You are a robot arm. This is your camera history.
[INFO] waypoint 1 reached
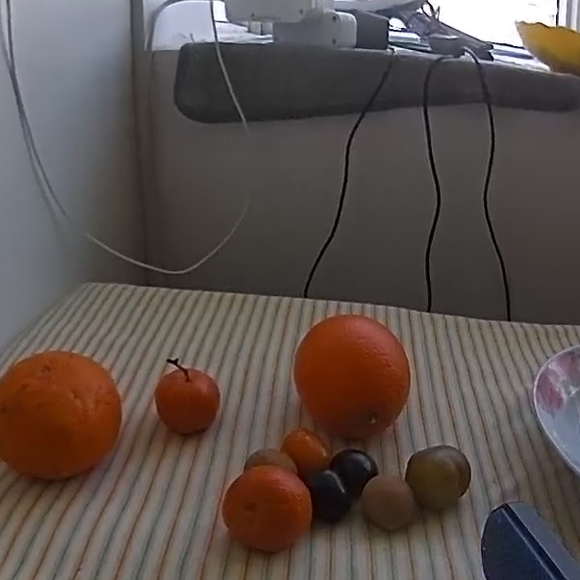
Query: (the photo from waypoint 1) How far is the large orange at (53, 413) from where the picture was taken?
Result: 28.1 cm
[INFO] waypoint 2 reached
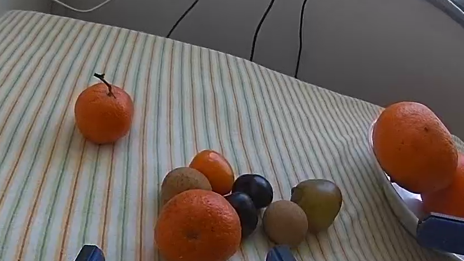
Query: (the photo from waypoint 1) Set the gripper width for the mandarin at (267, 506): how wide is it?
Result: 4.0 cm
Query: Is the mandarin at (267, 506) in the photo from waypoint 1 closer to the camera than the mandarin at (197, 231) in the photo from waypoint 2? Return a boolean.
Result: false
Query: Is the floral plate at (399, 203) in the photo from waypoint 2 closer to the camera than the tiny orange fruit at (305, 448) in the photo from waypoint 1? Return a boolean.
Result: true
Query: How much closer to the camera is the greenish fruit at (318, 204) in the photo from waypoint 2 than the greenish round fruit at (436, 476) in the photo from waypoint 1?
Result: 7.5 cm
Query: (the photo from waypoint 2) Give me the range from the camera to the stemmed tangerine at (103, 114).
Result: 19.7 cm
